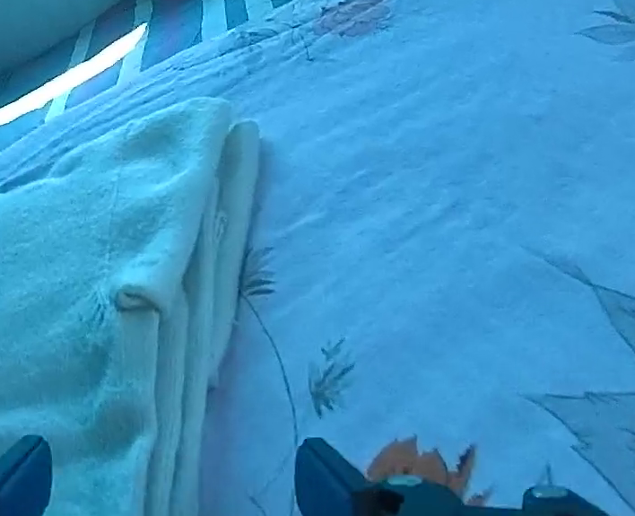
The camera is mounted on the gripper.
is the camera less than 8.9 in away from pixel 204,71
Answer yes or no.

No

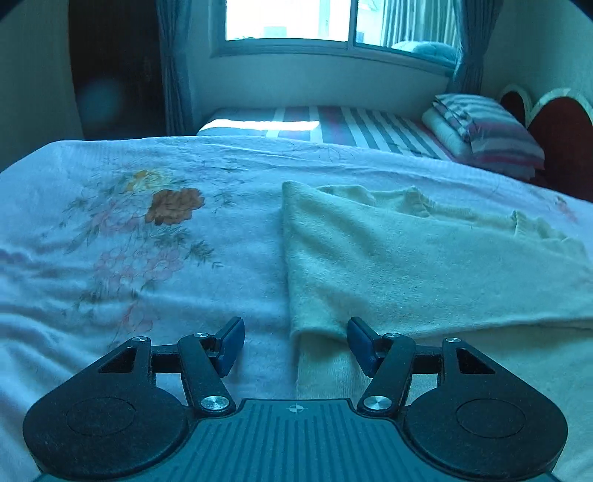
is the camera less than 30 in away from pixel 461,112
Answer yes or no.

No

